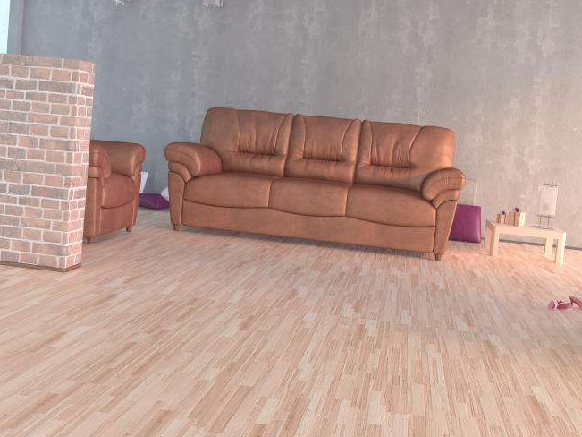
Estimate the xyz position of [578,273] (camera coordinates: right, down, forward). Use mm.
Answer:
(2037, 388, 5634)

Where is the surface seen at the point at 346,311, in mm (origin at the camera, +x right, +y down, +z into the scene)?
(257, 428, 3693)

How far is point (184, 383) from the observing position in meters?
2.45

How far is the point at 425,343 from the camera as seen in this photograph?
3.23m

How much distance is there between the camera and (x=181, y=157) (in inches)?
228

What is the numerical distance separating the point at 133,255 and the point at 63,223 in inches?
29.8

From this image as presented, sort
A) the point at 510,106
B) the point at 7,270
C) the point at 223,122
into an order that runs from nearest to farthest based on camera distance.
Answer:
the point at 7,270
the point at 223,122
the point at 510,106

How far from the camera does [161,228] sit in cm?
593

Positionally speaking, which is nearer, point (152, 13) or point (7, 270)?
point (7, 270)

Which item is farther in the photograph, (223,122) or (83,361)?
(223,122)

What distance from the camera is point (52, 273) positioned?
3920mm

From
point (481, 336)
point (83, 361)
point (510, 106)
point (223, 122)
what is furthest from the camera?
point (510, 106)

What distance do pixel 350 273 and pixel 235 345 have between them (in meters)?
1.88

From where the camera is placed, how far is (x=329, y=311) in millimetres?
3659

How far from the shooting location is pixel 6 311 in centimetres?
312

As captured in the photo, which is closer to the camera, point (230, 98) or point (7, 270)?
point (7, 270)

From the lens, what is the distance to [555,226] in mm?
7137

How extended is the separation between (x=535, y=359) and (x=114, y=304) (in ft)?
5.71

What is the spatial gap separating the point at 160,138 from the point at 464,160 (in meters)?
2.87

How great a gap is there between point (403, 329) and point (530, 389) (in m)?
0.78

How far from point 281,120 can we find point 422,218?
157 centimetres

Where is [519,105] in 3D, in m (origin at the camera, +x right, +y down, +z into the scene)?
(2.05, -1.02, 7.09)

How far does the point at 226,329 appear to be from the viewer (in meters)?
3.16
